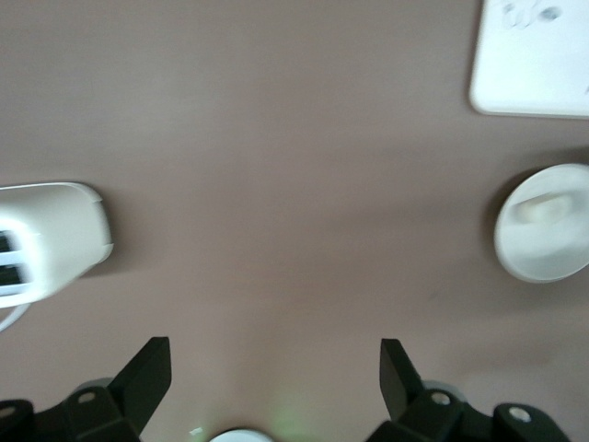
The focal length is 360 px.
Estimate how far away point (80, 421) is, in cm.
9.6
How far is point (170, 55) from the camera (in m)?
0.509
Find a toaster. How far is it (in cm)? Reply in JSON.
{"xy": [46, 238], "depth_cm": 42.2}
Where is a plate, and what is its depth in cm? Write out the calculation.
Location: (543, 249)
Opposite edges: (541, 170), (541, 282)
Apparent span = 282 - 170 = 112 px
Physical span ≈ 19.6 cm
Depth = focal length · physical span / apparent span = 360 · 19.6 / 112 = 63.0 cm
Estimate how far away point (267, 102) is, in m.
0.533
